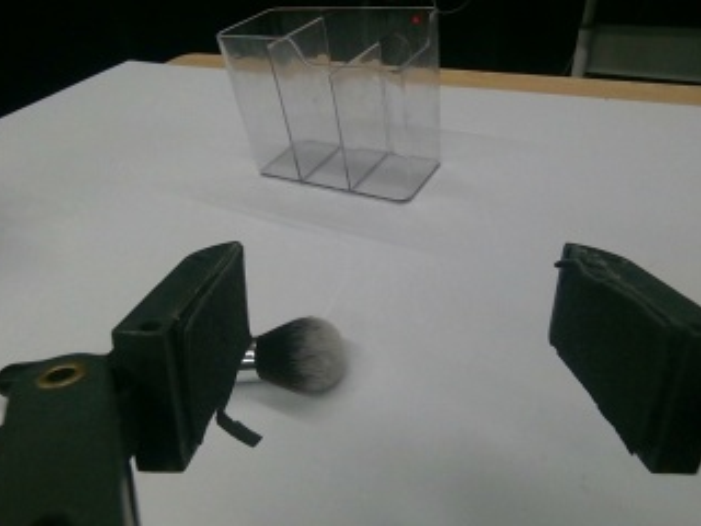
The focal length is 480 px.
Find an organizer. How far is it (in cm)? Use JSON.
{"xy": [334, 66], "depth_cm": 26.3}
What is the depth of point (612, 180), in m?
0.297
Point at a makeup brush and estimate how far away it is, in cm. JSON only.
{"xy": [294, 356], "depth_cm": 19.3}
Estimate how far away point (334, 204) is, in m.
0.316
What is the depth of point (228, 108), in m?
0.471
